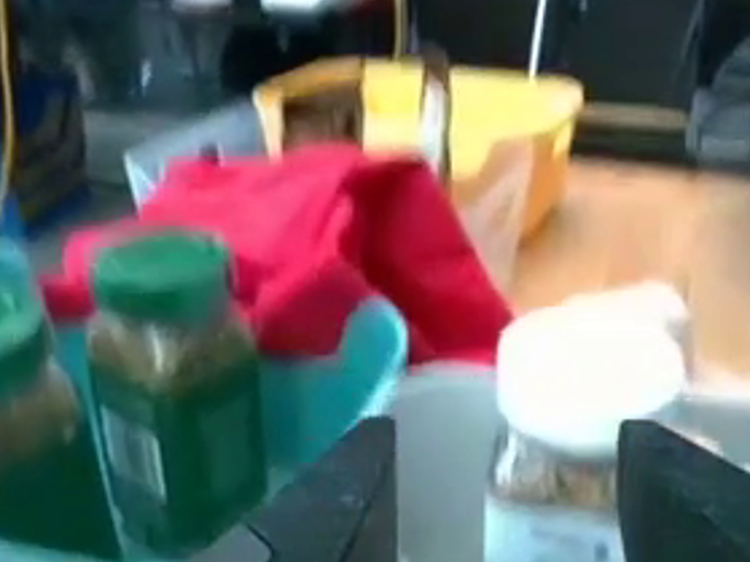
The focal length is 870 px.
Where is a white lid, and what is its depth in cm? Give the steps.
Pixel: (590, 367)
Endpoints: (499, 367), (679, 402)
Span in pixels = √((679 - 499)² + (402 - 367)²) = 183 px
Actual span ≈ 4.2 cm
Depth = focal length × actual span / span in pixels = 870 × 4.2 / 183 = 20.0 cm
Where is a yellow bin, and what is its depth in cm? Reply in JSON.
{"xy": [512, 108], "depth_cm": 65.0}
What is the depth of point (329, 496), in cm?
8.1
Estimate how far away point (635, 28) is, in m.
1.160
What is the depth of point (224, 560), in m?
0.068
